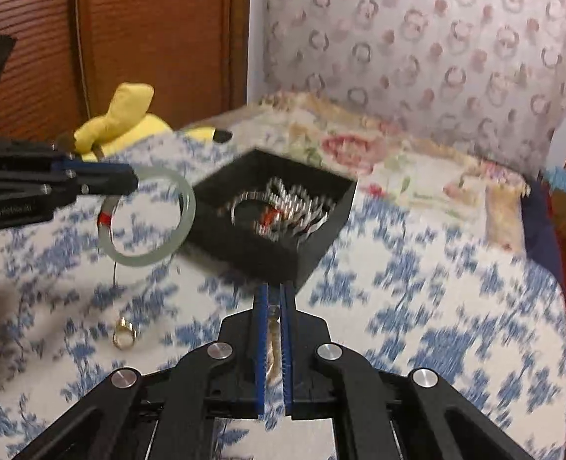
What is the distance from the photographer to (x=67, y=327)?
0.681 feet

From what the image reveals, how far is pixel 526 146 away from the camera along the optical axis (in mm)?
1485

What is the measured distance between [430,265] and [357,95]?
6.434ft

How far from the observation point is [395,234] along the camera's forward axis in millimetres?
329

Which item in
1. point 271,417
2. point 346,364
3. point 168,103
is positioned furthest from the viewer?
point 168,103

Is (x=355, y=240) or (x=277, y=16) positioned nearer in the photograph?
(x=355, y=240)

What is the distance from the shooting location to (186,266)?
0.277m

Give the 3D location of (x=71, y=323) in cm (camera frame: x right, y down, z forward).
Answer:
(-18.2, 8.4, 21.1)

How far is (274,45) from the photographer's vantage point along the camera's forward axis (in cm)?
200.3

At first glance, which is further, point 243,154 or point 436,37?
point 436,37

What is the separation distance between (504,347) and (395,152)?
1.049m

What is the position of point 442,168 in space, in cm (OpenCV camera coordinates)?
(63.3, -23.7, 108.0)

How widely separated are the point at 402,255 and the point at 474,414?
0.872 feet

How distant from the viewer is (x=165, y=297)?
24.8 cm

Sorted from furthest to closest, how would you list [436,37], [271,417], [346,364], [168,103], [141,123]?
[436,37], [168,103], [141,123], [271,417], [346,364]

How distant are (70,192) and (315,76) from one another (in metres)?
2.192

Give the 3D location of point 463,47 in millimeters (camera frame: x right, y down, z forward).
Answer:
(1135, -1110, 1407)

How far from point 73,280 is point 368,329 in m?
0.276

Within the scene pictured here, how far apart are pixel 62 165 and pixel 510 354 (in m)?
0.390

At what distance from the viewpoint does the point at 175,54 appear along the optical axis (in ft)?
3.228

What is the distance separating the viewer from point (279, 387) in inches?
7.75

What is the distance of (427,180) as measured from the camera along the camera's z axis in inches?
39.53

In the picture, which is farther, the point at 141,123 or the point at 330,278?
the point at 141,123
